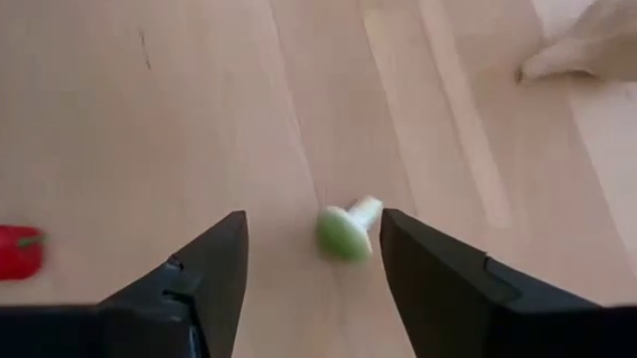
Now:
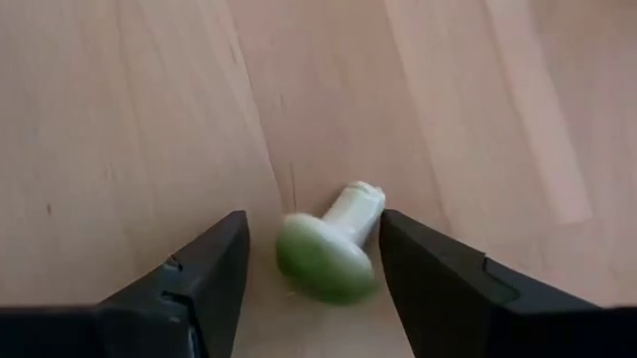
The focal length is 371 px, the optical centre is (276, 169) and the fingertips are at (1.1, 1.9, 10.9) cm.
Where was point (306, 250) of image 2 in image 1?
[334, 228]
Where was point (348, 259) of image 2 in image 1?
[360, 236]
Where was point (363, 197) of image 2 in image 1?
[367, 200]
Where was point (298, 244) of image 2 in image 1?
[328, 224]
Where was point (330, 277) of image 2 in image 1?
[346, 244]
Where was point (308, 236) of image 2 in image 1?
[336, 220]
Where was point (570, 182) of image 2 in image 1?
[498, 199]
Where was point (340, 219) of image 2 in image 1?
[356, 213]
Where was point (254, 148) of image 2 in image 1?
[302, 170]
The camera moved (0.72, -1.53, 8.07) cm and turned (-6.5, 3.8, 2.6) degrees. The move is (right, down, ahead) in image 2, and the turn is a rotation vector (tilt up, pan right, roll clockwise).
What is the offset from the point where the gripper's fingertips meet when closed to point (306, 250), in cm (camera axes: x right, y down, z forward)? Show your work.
Same point in image 1: (334, 228)
Lens distortion: small
Corrected for the turn = (334, 228) rotated by (6.5, -3.8, -2.6) degrees = (310, 183)
Shift in y = 183 - 250 = -67 px
Pixels from centre = 183 - 169 = 14 px
Depth = (focal length * move down - pixels from centre * move ahead) / shift = (371 * (-1.53) - 14 * 8.07) / (-67) = (-567.63 - 112.98) / (-67) = -680.61 / (-67) = 10.2 cm
Right of the camera = (x - centre x) * depth / focal length = (306 - 276) * 10.2 / 371 = 0.8 cm
Down from the camera = (y - centre y) * depth / focal length = (250 - 169) * 10.2 / 371 = 2.2 cm
Offset = (right, down, depth) - fingertips = (0.8, 2.2, 10.2) - (1.1, 1.9, 10.9) = (-0.3, 0.3, -0.7) cm
Between the fingers? yes
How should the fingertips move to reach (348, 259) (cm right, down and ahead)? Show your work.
Same point in image 1: (360, 236)
Lens distortion: small
Corrected for the turn = (360, 236) rotated by (6.5, -3.8, -2.6) degrees = (335, 189)
Shift in y = 189 - 259 = -70 px
Pixels from centre = 189 - 169 = 20 px
Depth = (focal length * move down - pixels from centre * move ahead) / shift = (371 * (-1.53) - 20 * 8.07) / (-70) = (-567.63 - 161.4) / (-70) = -729.03 / (-70) = 10.4 cm
Right of the camera = (x - centre x) * depth / focal length = (348 - 276) * 10.4 / 371 = 2.0 cm
Down from the camera = (y - centre y) * depth / focal length = (259 - 169) * 10.4 / 371 = 2.5 cm
Offset = (right, down, depth) - fingertips = (2.0, 2.5, 10.4) - (1.1, 1.9, 10.9) = (0.9, 0.6, -0.5) cm
Between the fingers? yes
